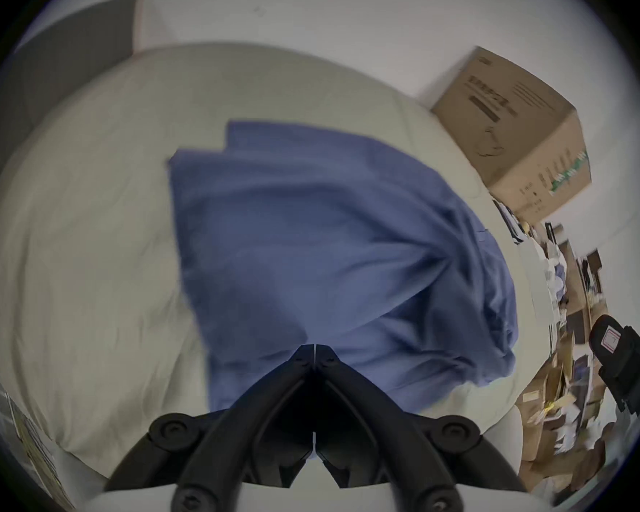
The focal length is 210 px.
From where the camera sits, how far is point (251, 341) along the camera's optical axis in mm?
125

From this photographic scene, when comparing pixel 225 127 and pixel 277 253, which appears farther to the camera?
pixel 225 127

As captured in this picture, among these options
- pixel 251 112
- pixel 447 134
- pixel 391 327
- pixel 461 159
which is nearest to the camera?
pixel 391 327

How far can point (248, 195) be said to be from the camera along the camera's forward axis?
16.9 cm

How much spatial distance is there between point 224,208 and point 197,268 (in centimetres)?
5.6

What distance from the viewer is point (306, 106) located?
11.60 inches

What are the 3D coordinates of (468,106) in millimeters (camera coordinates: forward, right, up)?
(576, 640, 643)

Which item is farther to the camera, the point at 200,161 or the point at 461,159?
the point at 461,159

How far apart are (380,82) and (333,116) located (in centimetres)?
65.0

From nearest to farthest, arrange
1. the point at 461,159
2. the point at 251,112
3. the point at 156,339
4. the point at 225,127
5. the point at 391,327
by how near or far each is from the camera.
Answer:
the point at 156,339, the point at 391,327, the point at 225,127, the point at 251,112, the point at 461,159

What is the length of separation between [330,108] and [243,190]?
0.28 metres

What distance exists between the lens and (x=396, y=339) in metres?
0.16

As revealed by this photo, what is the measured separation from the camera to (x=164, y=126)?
18.0 cm

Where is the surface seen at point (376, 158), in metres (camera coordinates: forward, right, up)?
(0.271, 0.082, 0.143)

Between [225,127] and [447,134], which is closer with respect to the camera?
[225,127]

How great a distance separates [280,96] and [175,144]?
0.705ft

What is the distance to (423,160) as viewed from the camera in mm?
360

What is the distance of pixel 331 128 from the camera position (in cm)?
28.0

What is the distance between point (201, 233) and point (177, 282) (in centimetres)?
4.3

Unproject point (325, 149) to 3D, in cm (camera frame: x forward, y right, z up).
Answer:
(24.2, 0.7, 13.7)

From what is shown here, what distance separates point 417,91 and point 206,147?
1054 millimetres

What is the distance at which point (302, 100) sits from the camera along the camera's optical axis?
0.994 ft

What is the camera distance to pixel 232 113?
0.23m
